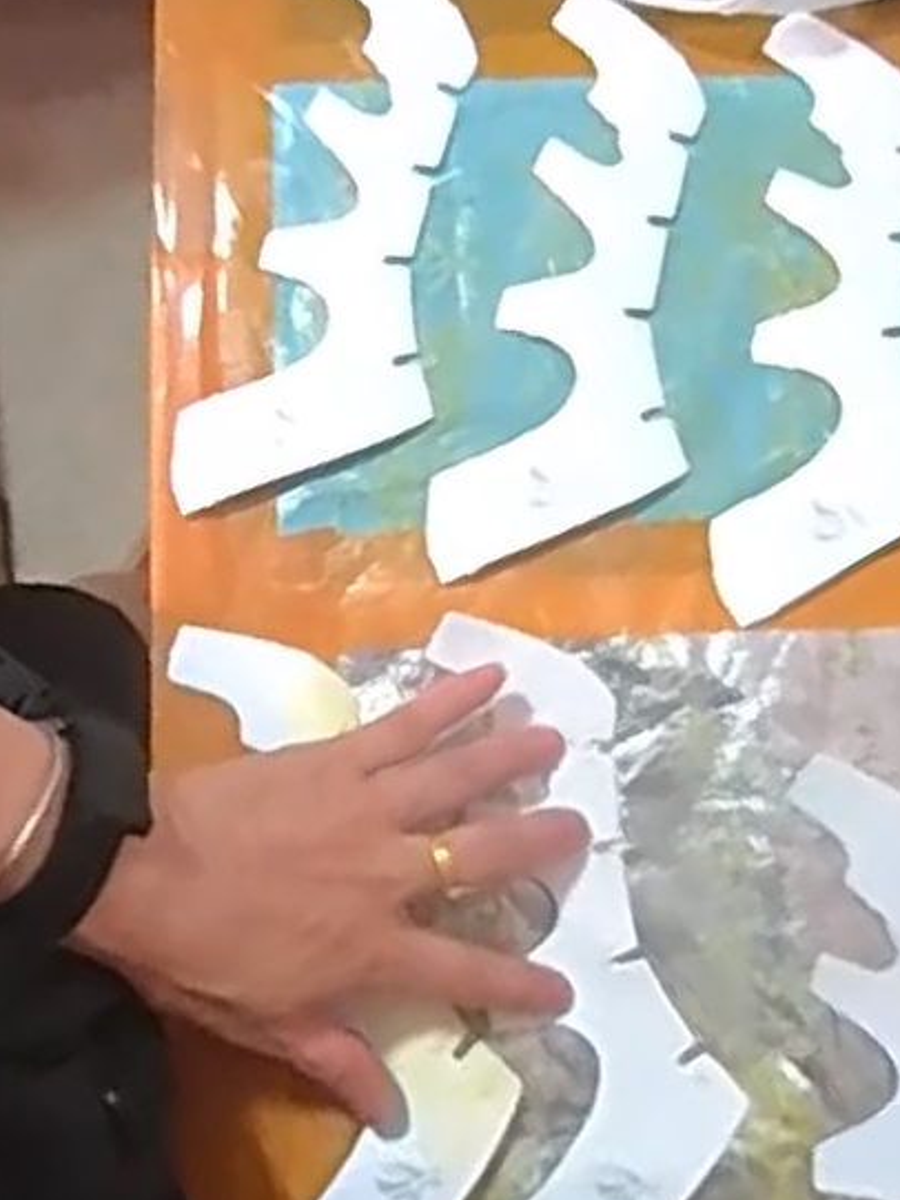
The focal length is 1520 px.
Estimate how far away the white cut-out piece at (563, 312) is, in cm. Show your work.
Endpoints: (610, 0), (452, 583)
True size ≈ 22.0 cm
Apparent size = √((610 − 452)² + (583 − 0)²) = 604 px
Depth = focal length × true size / apparent size = 1520 × 22.0 / 604 = 55.4 cm
